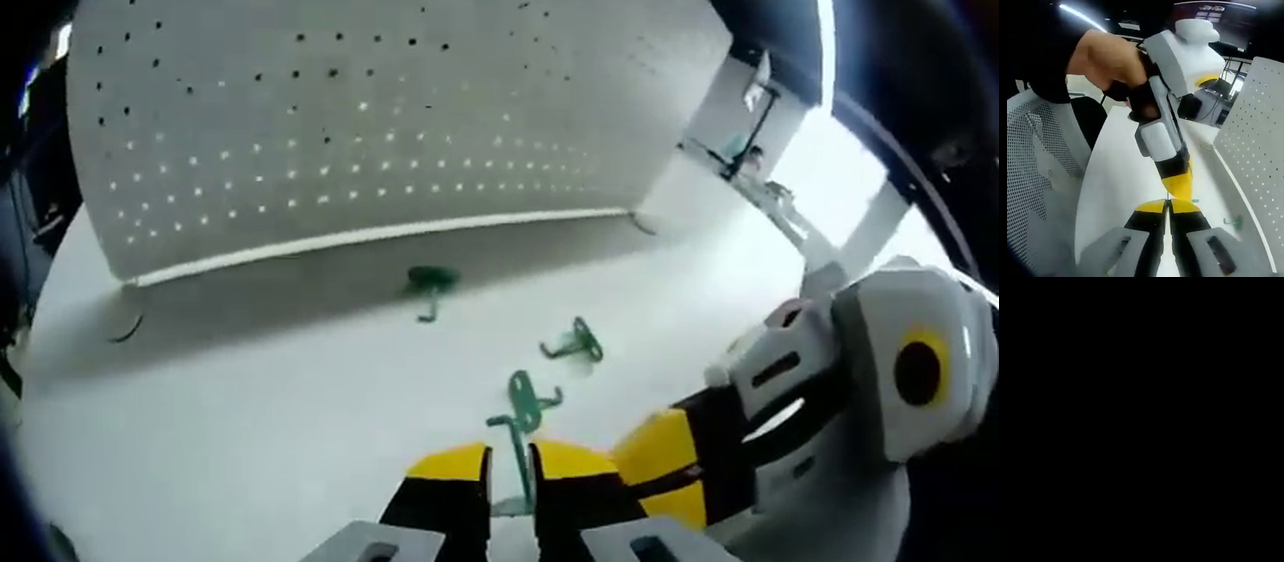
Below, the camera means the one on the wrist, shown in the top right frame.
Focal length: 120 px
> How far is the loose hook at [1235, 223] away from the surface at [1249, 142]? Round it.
21 cm
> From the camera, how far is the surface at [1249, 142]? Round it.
24 cm
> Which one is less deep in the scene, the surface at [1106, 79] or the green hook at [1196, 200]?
The surface at [1106, 79]
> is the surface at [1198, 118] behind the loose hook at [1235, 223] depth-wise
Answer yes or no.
Yes
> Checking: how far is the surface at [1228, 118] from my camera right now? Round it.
33 cm
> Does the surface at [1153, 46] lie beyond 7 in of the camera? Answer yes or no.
No
